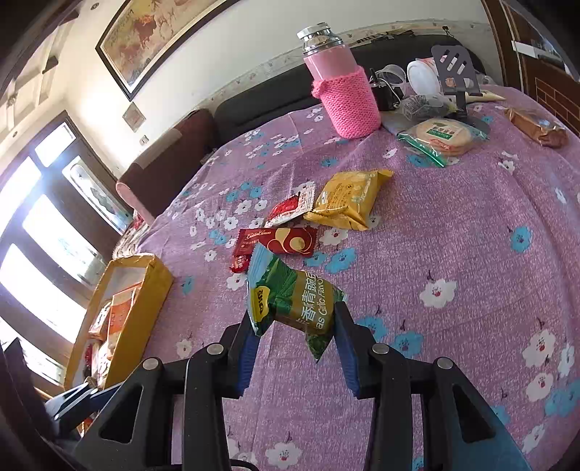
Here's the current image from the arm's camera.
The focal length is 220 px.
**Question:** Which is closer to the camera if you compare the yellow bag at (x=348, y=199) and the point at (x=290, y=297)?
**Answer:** The point at (x=290, y=297).

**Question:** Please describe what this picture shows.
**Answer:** A black two-fingered gripper holds a green packet above a purple floral cloth, on which several snack packets, a pink bottle and a yellow box are placed.

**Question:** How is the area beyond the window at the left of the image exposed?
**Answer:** It is overexposed and appears almost entirely white.

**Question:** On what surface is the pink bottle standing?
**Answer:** On a purple floral cloth

